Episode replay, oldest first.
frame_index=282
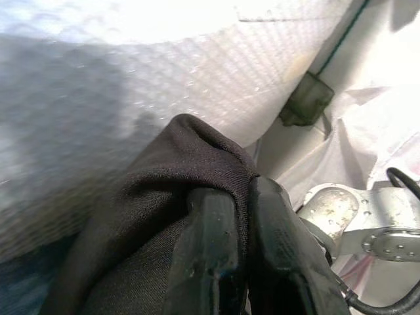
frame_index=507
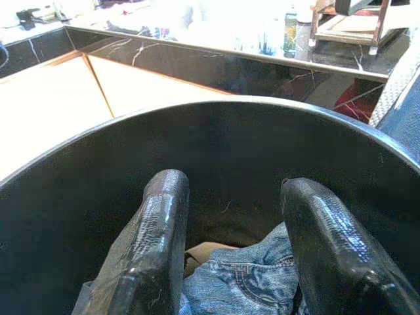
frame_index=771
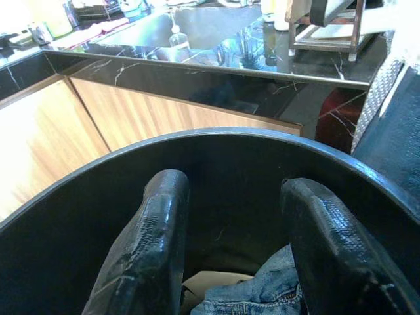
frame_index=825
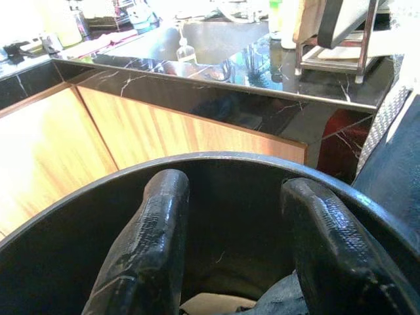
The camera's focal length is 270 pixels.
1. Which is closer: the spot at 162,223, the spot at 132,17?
spot at 162,223
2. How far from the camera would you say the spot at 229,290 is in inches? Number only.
11.3
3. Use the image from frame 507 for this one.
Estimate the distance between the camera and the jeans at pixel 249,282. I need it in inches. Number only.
9.3
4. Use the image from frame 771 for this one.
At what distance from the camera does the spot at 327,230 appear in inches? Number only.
2.6
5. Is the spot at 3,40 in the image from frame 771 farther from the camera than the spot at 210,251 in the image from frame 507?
yes
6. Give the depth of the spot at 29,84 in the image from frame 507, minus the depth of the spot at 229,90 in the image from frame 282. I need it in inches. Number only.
30.8
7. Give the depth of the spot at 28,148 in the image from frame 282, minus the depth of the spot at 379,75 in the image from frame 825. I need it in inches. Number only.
-11.4
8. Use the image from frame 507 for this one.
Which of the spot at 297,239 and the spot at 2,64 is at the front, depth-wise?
spot at 297,239
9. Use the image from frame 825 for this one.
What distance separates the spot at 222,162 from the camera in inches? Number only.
7.4
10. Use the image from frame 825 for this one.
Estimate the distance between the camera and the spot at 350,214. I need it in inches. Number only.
2.8
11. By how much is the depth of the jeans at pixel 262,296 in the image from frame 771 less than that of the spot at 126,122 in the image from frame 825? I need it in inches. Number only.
27.6
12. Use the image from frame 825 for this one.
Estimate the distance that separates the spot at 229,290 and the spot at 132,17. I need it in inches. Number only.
45.6
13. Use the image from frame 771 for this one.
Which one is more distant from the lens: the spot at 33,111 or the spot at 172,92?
spot at 33,111
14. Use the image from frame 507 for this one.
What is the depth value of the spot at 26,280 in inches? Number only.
8.4
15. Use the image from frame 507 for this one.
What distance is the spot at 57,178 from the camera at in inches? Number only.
8.4
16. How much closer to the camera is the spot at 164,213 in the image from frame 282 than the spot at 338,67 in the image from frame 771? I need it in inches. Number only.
12.1
